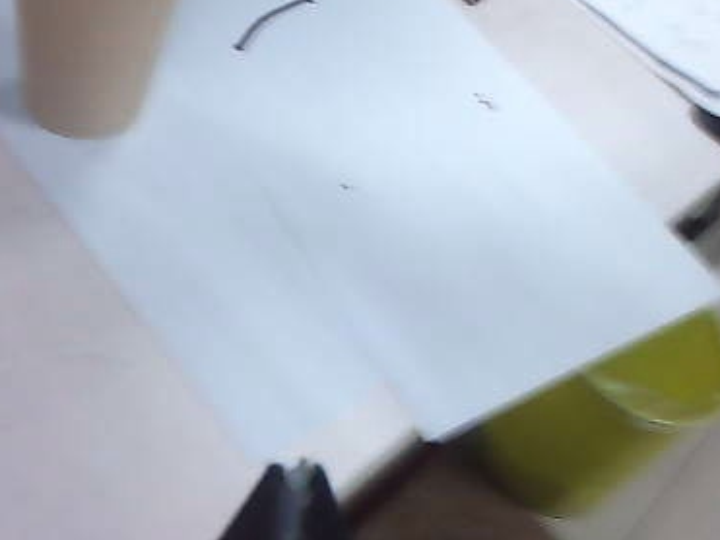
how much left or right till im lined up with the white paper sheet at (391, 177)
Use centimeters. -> 0.9 centimeters right.
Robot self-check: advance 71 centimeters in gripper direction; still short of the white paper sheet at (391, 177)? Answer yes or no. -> No.
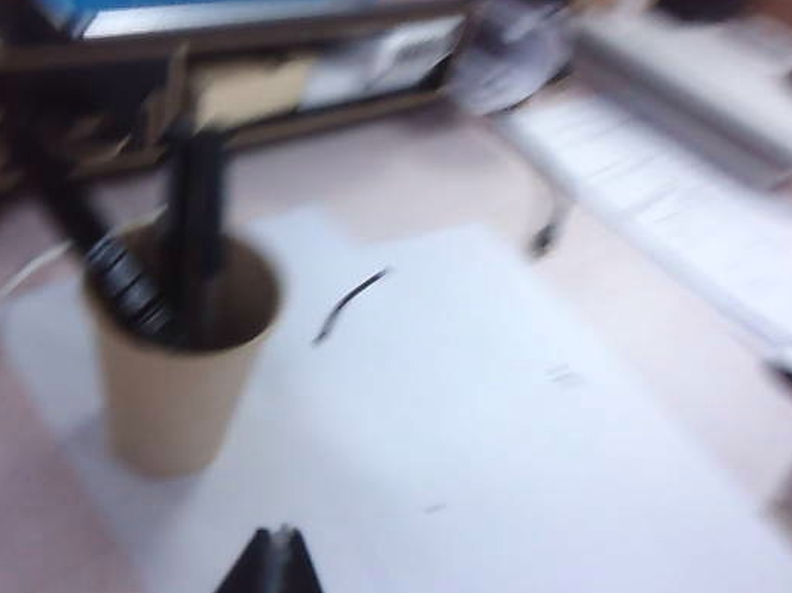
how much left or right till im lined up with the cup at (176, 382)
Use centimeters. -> 5.4 centimeters left.
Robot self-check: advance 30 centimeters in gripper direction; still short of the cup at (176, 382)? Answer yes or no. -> No.
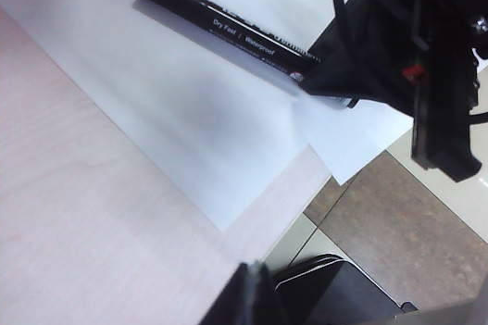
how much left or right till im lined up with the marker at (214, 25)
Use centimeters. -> 3.7 centimeters left.
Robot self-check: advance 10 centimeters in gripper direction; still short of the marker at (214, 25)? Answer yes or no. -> Yes.
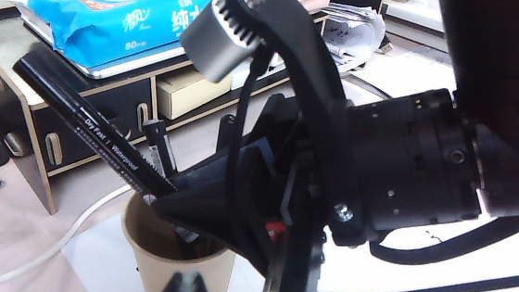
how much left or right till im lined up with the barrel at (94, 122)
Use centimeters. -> 6.3 centimeters left.
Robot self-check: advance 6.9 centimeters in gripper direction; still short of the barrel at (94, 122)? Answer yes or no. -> Yes.
